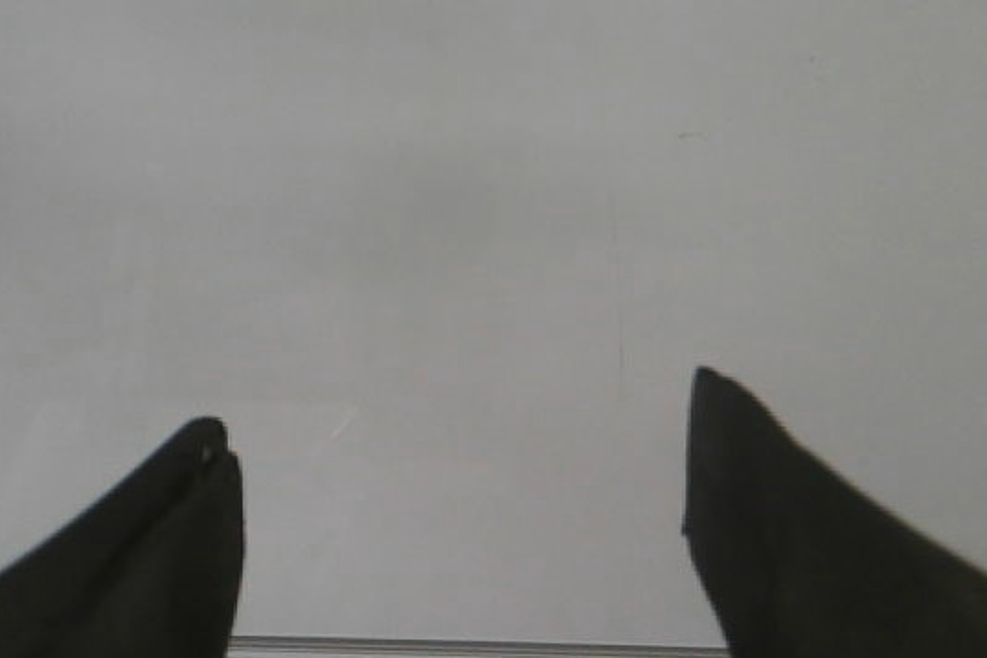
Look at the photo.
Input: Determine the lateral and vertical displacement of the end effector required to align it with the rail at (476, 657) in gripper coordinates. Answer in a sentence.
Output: Shift 0.3 inches to the right and 10.4 inches down.
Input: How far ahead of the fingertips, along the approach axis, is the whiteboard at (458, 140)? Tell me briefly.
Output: Roughly 9.7 inches ahead of the tips.
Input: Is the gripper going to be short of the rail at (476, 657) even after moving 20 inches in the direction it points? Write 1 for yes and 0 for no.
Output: 0
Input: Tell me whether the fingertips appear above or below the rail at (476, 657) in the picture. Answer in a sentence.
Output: In the picture, the fingertips are above the rail at (476, 657).
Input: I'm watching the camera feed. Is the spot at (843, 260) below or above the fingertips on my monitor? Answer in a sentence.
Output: In the frame, the spot at (843, 260) is above the fingertips.
